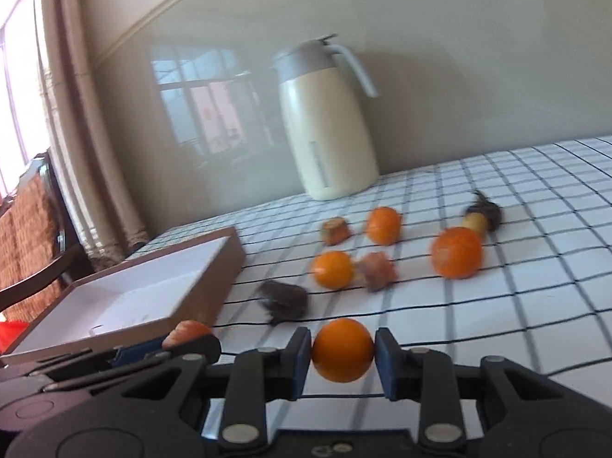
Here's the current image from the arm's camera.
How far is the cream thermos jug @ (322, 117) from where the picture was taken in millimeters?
502 mm.
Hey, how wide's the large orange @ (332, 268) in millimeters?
34 mm.
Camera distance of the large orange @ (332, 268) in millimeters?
279 mm.
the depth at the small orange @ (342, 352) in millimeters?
126 mm.
